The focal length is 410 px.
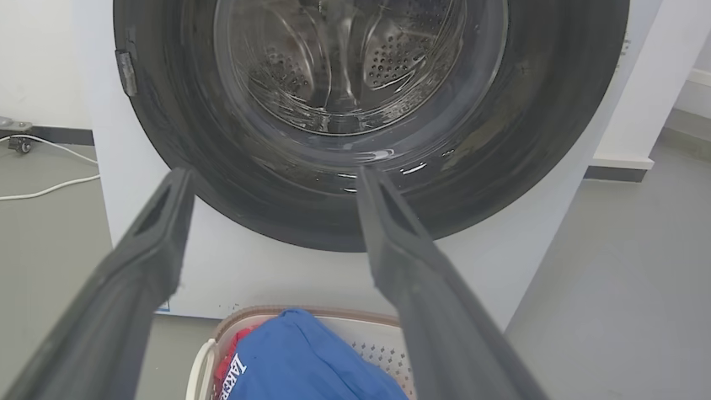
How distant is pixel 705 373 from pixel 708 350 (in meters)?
0.062

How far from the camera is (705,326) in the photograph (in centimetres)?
88.3

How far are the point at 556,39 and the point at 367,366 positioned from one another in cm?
41.4

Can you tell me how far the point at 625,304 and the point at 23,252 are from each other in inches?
46.92

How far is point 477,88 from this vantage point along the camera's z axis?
1.584ft

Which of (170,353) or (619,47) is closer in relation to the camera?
(619,47)

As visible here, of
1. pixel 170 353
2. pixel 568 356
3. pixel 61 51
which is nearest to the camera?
pixel 170 353

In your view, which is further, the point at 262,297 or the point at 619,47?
the point at 262,297

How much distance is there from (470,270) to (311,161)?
0.284 metres

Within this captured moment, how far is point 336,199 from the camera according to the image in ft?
1.668

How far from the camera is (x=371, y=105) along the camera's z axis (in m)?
0.519

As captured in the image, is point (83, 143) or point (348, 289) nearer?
point (348, 289)

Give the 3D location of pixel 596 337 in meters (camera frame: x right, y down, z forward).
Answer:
(0.417, 0.239, 0.823)

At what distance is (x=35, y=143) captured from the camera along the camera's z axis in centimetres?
104.1

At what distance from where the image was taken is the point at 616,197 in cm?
123.8

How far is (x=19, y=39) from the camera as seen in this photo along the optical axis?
88.4cm

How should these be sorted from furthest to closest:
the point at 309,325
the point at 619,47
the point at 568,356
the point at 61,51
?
1. the point at 61,51
2. the point at 568,356
3. the point at 309,325
4. the point at 619,47

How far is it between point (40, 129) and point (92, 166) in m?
0.235

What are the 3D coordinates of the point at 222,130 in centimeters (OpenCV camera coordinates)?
(-15.3, -8.0, 45.6)

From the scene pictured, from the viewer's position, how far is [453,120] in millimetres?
508

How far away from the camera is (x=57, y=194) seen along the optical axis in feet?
2.918

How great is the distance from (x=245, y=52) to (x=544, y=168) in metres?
0.357

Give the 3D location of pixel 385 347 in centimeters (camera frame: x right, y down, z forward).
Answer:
(3.7, 19.7, 59.3)
